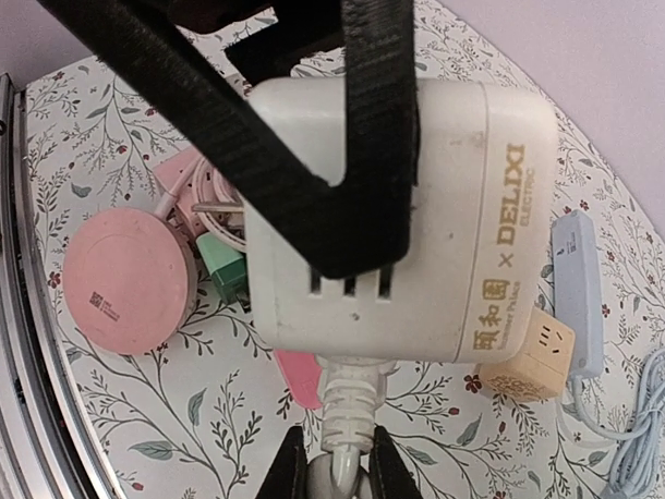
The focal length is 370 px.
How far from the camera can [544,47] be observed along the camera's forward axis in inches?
18.48

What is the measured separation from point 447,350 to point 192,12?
0.351 feet

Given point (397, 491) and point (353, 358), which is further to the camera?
point (353, 358)

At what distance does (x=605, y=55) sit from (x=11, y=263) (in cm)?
76.6

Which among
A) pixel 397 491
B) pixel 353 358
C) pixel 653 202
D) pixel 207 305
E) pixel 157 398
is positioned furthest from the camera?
pixel 653 202

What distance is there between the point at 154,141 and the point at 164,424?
0.863 ft

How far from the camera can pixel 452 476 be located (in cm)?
24.1

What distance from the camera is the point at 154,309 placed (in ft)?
0.729

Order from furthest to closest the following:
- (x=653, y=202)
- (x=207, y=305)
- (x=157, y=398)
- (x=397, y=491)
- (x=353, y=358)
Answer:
1. (x=653, y=202)
2. (x=207, y=305)
3. (x=157, y=398)
4. (x=353, y=358)
5. (x=397, y=491)

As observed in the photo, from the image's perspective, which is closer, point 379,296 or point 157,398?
point 379,296

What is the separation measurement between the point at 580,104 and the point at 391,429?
54.3 centimetres

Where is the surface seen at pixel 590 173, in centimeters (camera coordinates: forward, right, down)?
(43.5, 36.7, -10.8)

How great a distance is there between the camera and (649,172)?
0.405 metres

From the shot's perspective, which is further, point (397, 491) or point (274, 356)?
point (274, 356)

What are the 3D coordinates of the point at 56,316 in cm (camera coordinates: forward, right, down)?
(24.2, -22.5, 5.4)

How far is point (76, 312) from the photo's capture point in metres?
0.218

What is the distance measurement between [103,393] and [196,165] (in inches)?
7.29

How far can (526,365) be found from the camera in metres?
0.232

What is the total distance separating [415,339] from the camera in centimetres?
6.9

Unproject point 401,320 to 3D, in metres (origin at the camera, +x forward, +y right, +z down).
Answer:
(0.068, 0.013, 0.013)

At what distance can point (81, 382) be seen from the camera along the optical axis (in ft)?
0.739

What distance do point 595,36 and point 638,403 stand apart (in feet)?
1.619

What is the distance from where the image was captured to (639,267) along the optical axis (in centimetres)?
37.6
